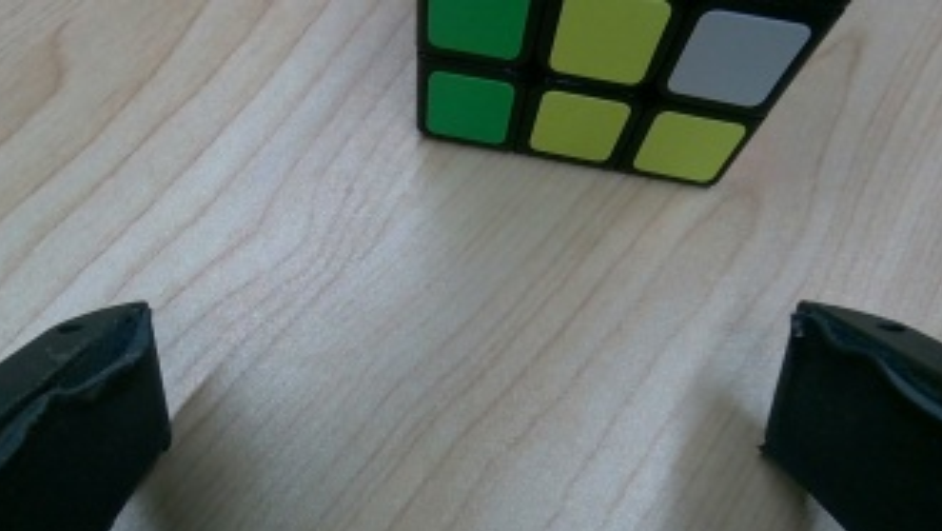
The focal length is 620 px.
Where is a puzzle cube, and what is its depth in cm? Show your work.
Pixel: (629, 87)
Opposite edges: (421, 92), (780, 92)
Span in pixels = 780 - 421 = 359 px
True span ≈ 5.6 cm
Distance = focal length · true span / span in pixels = 620 · 5.6 / 359 = 9.7 cm
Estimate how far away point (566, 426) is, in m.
0.097
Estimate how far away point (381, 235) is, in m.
0.110
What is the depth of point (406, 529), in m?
0.091
